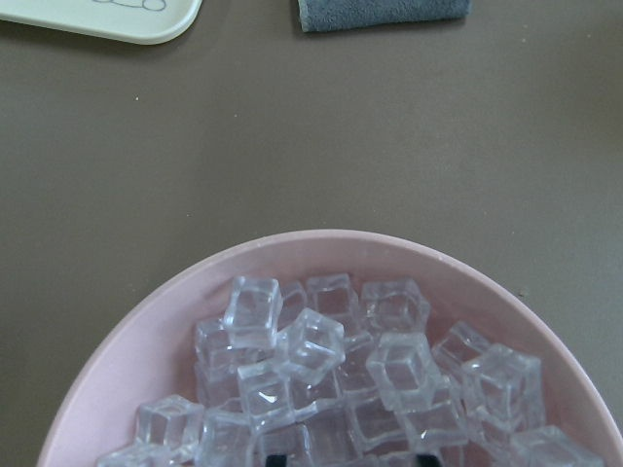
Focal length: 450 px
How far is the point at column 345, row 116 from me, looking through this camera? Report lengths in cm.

30.5 centimetres

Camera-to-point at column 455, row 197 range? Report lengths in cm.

28.4 centimetres

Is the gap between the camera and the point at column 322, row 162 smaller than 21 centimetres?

no

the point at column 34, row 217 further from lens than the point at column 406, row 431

yes

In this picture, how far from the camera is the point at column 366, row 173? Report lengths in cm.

29.1 centimetres

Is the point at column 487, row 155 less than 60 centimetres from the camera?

yes

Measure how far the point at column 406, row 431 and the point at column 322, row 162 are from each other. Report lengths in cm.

17.1 centimetres

